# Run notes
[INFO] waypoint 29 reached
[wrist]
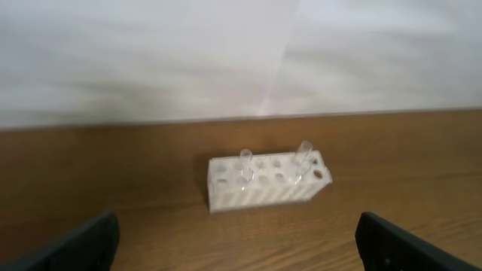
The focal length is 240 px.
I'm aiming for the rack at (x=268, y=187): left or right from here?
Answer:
Right
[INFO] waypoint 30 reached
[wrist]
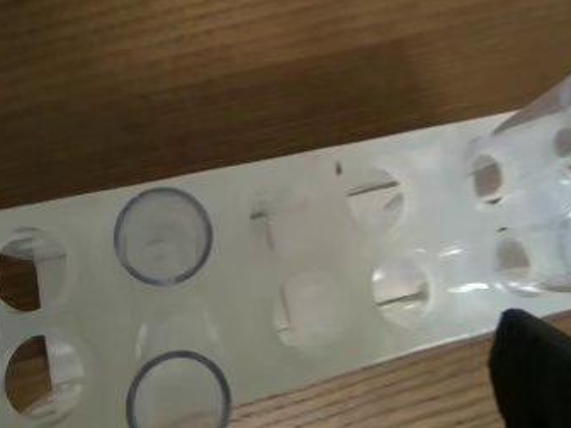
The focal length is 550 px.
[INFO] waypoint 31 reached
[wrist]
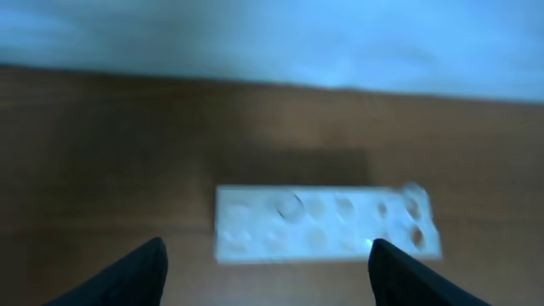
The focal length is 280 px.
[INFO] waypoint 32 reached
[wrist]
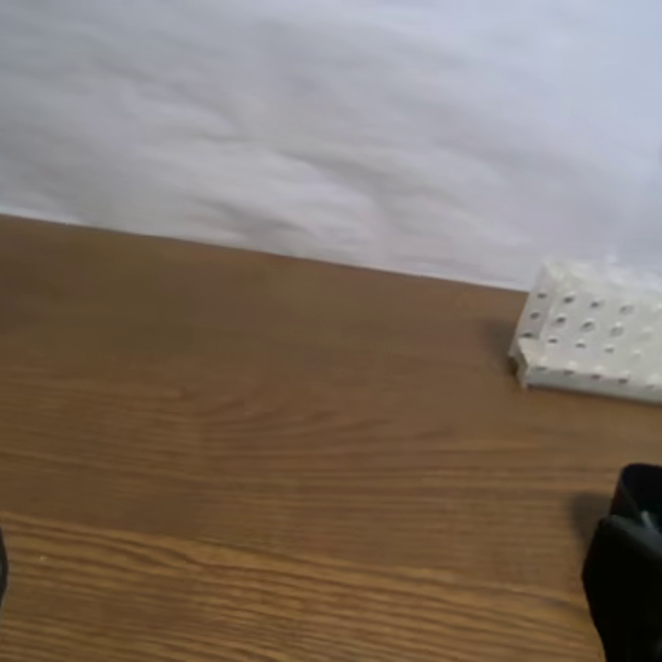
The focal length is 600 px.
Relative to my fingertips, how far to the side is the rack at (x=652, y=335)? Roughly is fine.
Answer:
0.25m right
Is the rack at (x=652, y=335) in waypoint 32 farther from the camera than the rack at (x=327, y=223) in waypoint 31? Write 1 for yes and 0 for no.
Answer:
1
